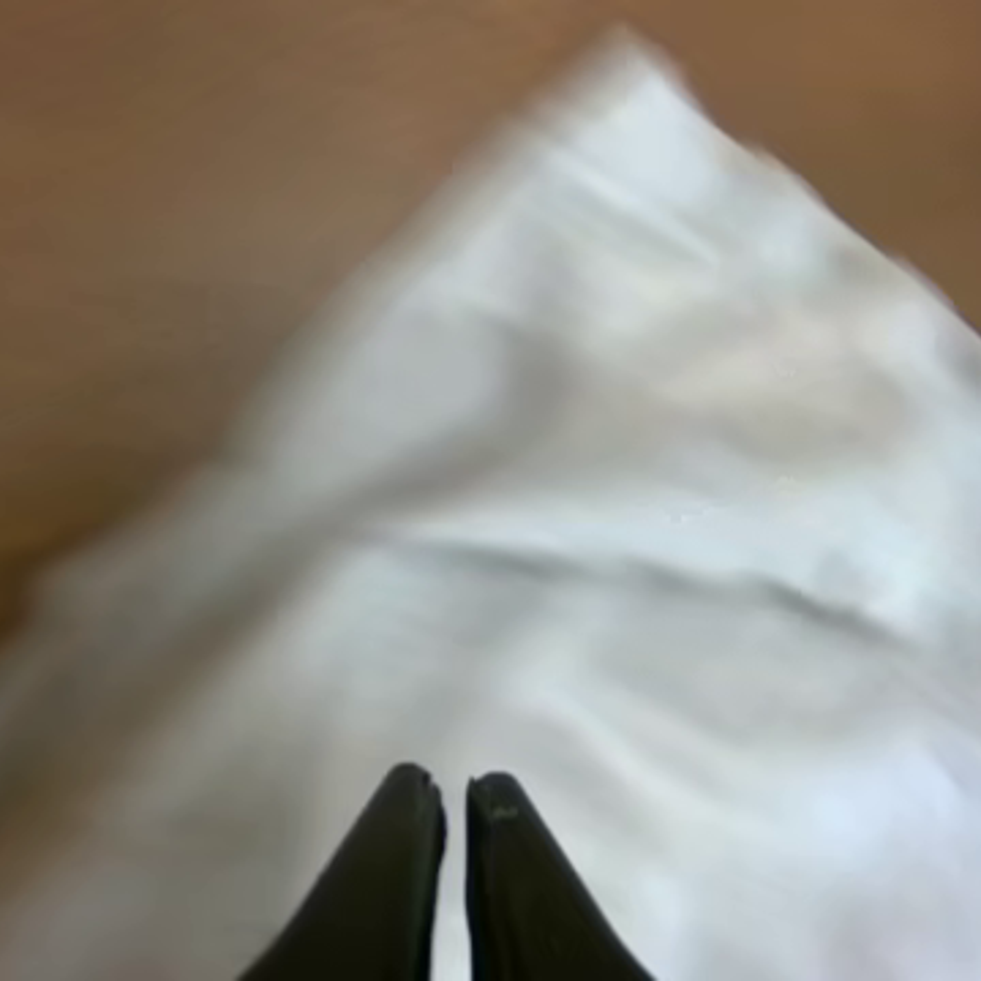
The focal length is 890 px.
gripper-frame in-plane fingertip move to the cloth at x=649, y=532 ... 0.056 meters right; 0.050 meters down
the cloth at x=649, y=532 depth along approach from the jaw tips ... 0.154 meters
